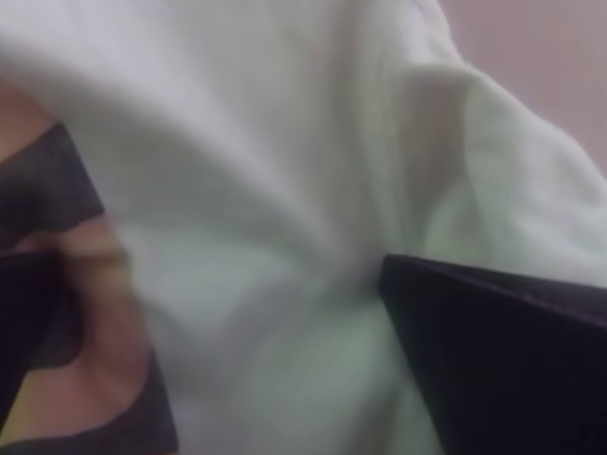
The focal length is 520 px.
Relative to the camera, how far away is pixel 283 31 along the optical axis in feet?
0.373

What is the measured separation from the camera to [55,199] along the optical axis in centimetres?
9.3

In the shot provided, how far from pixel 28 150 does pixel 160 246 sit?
0.106 ft

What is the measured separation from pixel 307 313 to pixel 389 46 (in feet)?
0.206

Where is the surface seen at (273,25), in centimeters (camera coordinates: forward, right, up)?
(11.3, -0.6, 4.6)

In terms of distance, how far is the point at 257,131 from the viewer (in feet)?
0.354

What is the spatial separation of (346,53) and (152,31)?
0.147ft

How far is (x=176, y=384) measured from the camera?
0.327ft

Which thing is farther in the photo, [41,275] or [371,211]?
[371,211]

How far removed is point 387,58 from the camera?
0.376ft

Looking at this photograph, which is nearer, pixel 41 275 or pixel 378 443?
pixel 41 275

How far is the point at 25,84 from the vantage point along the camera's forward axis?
0.091 meters

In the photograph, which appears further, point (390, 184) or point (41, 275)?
point (390, 184)

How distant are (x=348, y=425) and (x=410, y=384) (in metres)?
0.017

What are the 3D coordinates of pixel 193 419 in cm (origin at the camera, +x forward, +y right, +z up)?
(10.2, -2.1, -4.0)

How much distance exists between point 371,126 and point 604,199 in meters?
0.083

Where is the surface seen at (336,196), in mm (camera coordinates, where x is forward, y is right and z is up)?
(114, 7, 7)

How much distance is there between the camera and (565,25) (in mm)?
161

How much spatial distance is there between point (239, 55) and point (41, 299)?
0.067 meters

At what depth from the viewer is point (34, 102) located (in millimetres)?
92

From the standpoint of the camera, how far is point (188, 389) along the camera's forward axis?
10.1 cm
